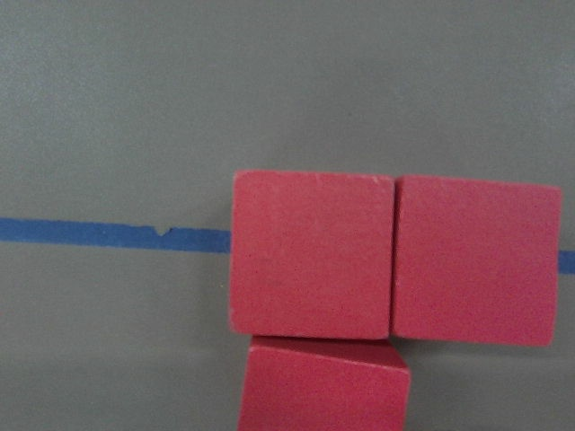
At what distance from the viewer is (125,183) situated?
176mm

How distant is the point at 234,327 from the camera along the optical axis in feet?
0.421

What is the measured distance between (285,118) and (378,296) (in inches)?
3.45

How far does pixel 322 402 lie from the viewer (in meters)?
0.127

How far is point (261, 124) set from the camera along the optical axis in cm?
17.7

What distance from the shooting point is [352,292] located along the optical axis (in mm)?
129

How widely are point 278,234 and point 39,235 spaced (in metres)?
0.112

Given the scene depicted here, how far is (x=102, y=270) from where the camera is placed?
0.577 feet

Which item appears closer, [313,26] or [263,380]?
[263,380]

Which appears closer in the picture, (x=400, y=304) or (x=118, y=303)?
(x=400, y=304)

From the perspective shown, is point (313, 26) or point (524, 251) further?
point (313, 26)

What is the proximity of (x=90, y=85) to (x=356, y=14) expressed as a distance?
117mm

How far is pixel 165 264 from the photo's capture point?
6.94 inches

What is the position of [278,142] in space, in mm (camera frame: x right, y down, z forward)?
(-4, -32, 177)

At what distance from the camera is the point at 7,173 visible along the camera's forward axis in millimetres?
175

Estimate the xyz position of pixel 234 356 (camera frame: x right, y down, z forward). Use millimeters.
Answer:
(-22, 59, 177)

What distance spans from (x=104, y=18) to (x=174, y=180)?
75 mm

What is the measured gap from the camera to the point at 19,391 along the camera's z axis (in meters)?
0.175

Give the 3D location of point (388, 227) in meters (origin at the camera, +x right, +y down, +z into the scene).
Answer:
(0.031, 0.003, 0.129)

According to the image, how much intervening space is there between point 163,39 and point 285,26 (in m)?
0.052

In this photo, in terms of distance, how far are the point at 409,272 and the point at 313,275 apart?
0.030m
